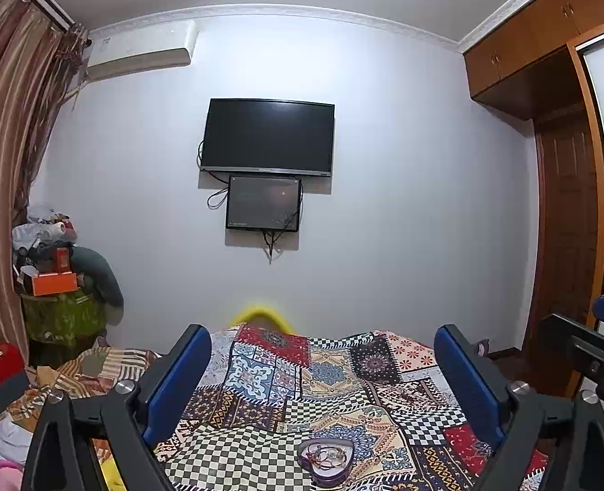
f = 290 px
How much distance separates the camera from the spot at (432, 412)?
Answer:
0.50 metres
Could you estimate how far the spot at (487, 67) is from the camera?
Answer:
1.36 metres
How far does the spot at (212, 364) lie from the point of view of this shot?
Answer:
0.72 metres
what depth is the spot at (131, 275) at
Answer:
1.51 metres
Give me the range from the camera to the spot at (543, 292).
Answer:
1.56 metres
